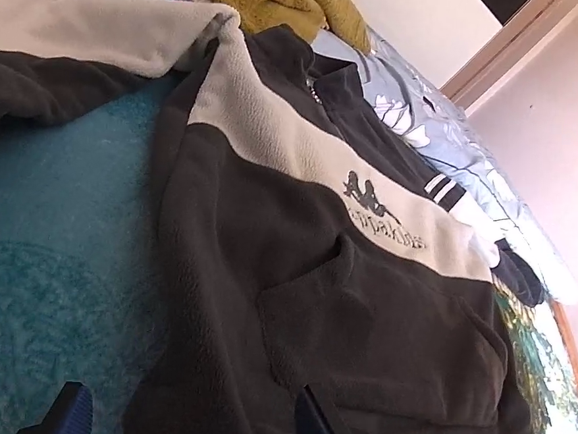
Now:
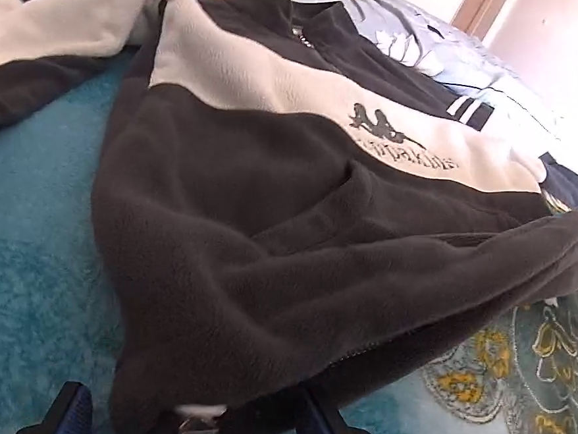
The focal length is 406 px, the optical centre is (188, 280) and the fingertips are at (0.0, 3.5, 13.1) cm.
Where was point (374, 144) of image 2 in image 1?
[360, 214]
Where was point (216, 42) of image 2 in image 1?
[258, 98]
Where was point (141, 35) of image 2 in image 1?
[183, 63]
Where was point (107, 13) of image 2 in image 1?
[163, 36]
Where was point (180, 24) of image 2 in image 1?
[230, 71]
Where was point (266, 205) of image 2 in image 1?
[275, 264]
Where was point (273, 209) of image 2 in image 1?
[280, 268]
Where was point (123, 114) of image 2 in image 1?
[168, 146]
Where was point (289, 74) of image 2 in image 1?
[307, 139]
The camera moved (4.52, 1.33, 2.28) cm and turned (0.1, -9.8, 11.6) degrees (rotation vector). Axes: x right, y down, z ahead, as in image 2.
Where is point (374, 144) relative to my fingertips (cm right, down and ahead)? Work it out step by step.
In image 1: (360, 214)
Lens distortion: too large to triangulate
Depth ≈ 26.6 cm
Right of the camera ≈ 13.8 cm
Down from the camera ≈ -10.1 cm
From the fingertips = (right, down, depth) - fingertips = (13.8, -10.1, 26.6) - (0.0, 3.5, 13.1) = (13.8, -13.6, 13.5) cm
Between the fingers? no
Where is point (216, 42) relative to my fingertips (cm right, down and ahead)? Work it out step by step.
In image 1: (258, 98)
Lens distortion: significant, but it mostly cancels in the depth
Without the rotation = (258, 98) rotated by (-0.1, 9.8, -11.6) degrees = (292, 74)
Parallax in x = 292 - 216 = 76 px
Pixels from centre = 292 - 188 = 104 px
Depth = (focal length · move right - pixels from centre · move ahead) / parallax = (406 · 4.52 - 104 · 2.28) / 76 = (1835.12 - 237.12) / 76 = 1598 / 76 = 21.0 cm
Right of the camera ≈ 1.6 cm
Down from the camera ≈ -14.1 cm
From the fingertips = (right, down, depth) - fingertips = (1.6, -14.1, 21.0) - (0.0, 3.5, 13.1) = (1.6, -17.6, 7.9) cm
Between the fingers? no
